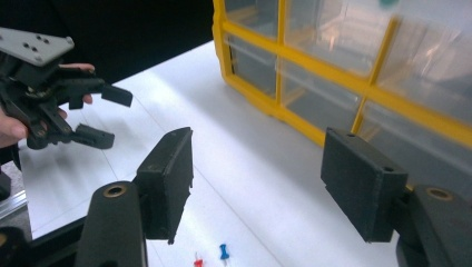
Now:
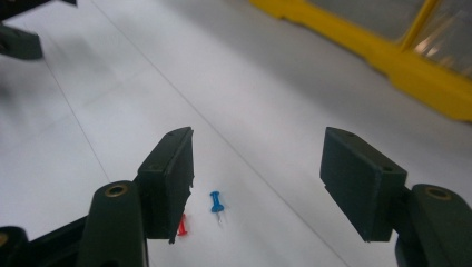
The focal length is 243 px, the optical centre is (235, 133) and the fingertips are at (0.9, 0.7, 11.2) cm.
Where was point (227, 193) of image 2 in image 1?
[232, 245]
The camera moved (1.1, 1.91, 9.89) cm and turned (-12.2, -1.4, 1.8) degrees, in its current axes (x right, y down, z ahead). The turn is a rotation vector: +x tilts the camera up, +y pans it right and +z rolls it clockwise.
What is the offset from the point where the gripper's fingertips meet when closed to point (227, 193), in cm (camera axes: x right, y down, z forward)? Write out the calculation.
Match in image 1: (232, 245)
Lens distortion: small
With the camera's turn undone = (232, 245) rotated by (12.2, 1.4, -1.8) degrees = (240, 187)
Parallax in x = 240 - 227 = 13 px
Pixels from centre = 240 - 235 = 5 px
Depth = (focal length · move right - pixels from centre · move ahead) / parallax = (243 · 1.1 - 5 · 9.89) / 13 = (267.3 - 49.45) / 13 = 217.85 / 13 = 16.8 cm
Right of the camera = (x - centre x) · depth / focal length = (227 - 235) · 16.8 / 243 = -0.6 cm
Down from the camera = (y - centre y) · depth / focal length = (193 - 133) · 16.8 / 243 = 4.1 cm
Offset = (right, down, depth) - fingertips = (-0.6, 4.1, 16.8) - (0.9, 0.7, 11.2) = (-1.5, 3.4, 5.6) cm
If I closed now, would that point be between the fingertips? no
